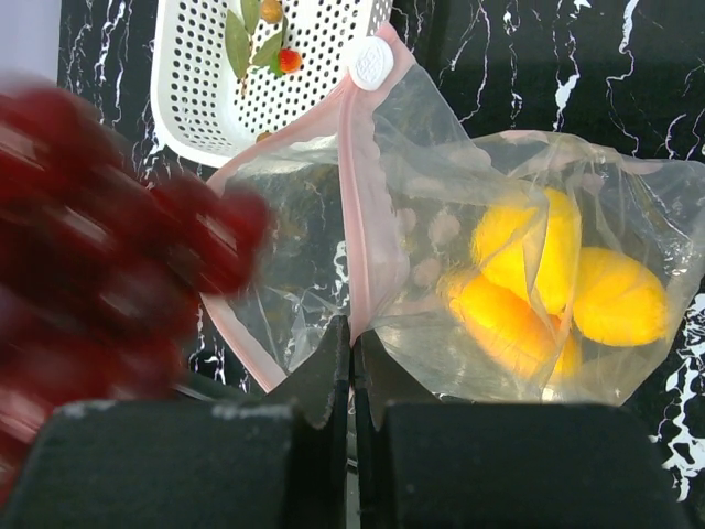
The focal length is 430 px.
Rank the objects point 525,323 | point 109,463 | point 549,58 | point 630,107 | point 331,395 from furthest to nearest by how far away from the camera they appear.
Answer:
point 549,58, point 630,107, point 525,323, point 331,395, point 109,463

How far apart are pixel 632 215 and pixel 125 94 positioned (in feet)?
2.04

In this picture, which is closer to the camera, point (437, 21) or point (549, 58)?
point (549, 58)

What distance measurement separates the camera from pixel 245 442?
3.2 centimetres

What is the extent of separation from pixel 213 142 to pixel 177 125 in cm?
3.9

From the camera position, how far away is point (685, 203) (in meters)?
0.32

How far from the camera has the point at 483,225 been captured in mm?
315

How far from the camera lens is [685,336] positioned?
326 mm

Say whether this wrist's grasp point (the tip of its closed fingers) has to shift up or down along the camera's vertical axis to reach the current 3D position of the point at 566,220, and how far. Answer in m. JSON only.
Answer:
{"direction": "up", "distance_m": 0.054}

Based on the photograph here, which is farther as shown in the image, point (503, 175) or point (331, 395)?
point (503, 175)

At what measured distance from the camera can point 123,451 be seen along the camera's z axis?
1.26 inches

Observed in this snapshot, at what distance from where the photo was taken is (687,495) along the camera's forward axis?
331 millimetres

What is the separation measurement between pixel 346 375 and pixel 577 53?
0.37 meters

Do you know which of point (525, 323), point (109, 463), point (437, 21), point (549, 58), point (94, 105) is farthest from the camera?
point (94, 105)

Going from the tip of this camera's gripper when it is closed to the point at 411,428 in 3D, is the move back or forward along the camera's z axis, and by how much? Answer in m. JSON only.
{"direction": "back", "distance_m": 0.116}

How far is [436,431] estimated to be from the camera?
0.03 meters

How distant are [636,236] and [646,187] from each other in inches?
1.52

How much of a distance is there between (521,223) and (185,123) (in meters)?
0.36

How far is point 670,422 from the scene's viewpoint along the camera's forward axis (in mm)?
333

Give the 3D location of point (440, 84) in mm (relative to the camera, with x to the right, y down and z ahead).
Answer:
(77, -171, 397)

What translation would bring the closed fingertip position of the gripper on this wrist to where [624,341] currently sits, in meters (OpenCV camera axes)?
(0.189, 0.031, 0.150)

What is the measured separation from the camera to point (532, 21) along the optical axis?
0.36 meters

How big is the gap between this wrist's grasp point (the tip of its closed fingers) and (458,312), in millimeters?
186

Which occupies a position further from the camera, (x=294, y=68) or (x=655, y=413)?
(x=294, y=68)

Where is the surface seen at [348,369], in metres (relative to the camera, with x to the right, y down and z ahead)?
(-0.002, 0.024, 0.102)

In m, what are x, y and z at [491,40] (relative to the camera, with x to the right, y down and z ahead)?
(0.119, -0.201, 0.375)

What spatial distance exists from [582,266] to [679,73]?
16.4 centimetres
